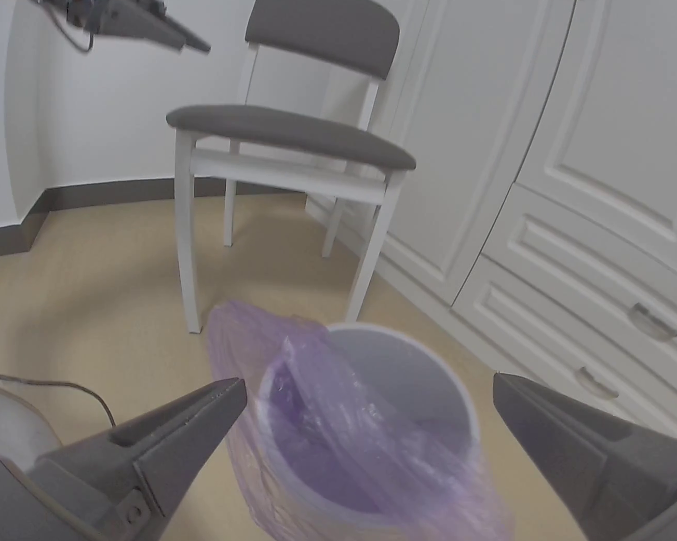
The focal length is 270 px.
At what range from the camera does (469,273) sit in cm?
62.7

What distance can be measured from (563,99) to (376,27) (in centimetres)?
48.7

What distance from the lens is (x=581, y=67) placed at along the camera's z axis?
304 mm

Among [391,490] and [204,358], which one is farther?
[204,358]

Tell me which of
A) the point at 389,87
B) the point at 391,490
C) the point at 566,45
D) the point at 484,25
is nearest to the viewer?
the point at 391,490

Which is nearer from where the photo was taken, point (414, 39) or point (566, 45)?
point (566, 45)

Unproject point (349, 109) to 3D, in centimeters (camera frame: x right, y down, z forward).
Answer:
(3.1, -55.2, 82.7)

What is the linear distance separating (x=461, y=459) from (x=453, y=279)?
1.689 feet

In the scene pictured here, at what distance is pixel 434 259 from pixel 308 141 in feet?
1.612

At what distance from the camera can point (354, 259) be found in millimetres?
962

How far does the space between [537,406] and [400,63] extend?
0.865 meters

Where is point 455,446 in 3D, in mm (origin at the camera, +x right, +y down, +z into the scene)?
(120, 191, 245)

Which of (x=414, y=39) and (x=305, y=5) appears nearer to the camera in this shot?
(x=305, y=5)

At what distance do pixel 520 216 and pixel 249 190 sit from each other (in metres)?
1.145

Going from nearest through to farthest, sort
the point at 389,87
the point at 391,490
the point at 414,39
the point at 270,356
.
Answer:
the point at 391,490
the point at 270,356
the point at 414,39
the point at 389,87

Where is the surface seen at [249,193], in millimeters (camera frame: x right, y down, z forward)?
(-434, -368, 1248)

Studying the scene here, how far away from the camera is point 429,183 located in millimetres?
664

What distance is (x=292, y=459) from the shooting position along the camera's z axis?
0.639 feet

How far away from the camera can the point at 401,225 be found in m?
0.774

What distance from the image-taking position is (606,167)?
1.087ft

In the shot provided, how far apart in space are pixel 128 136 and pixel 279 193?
74.1cm

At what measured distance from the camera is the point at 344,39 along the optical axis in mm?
532

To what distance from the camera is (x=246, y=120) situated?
32.5 cm
